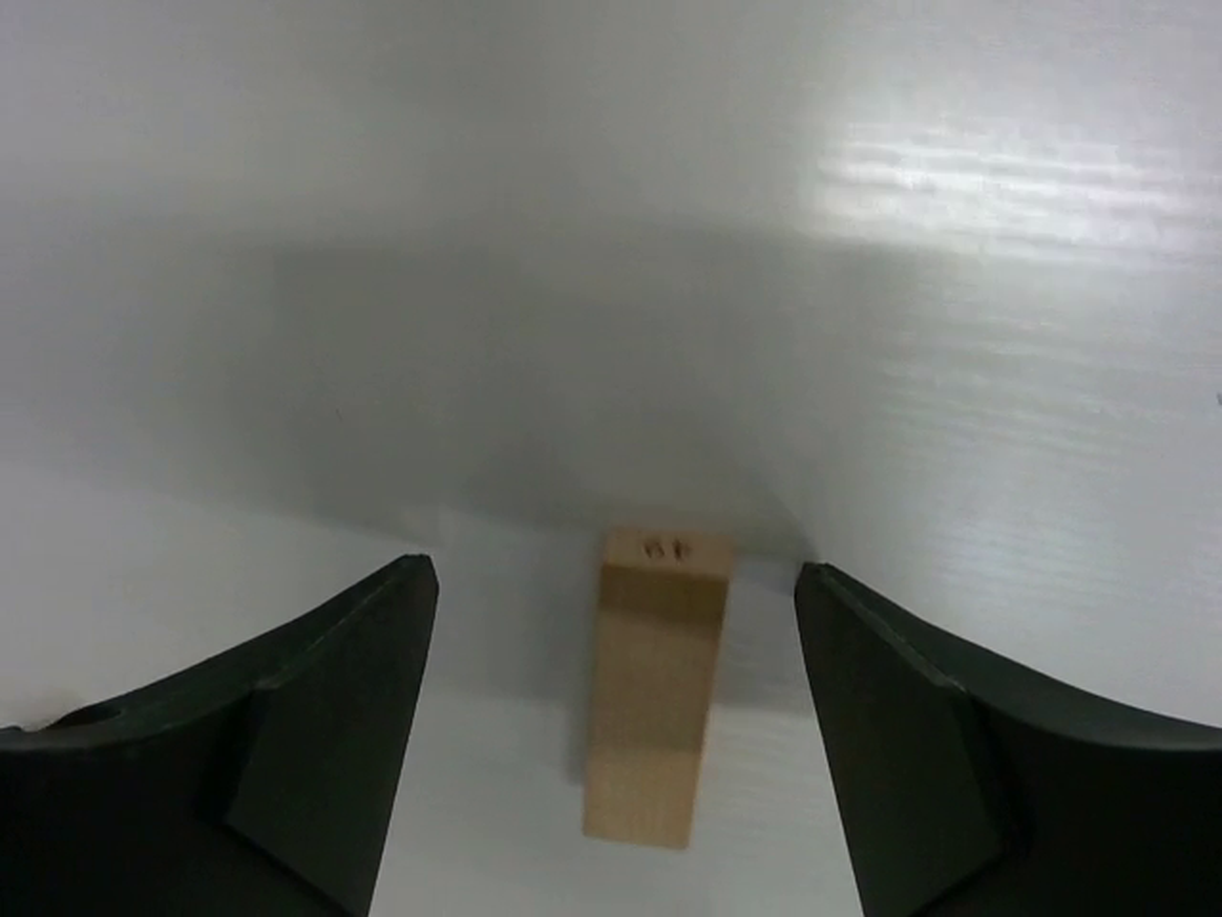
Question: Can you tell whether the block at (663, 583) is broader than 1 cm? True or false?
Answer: True.

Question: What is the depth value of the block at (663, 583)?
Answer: Around 14 cm.

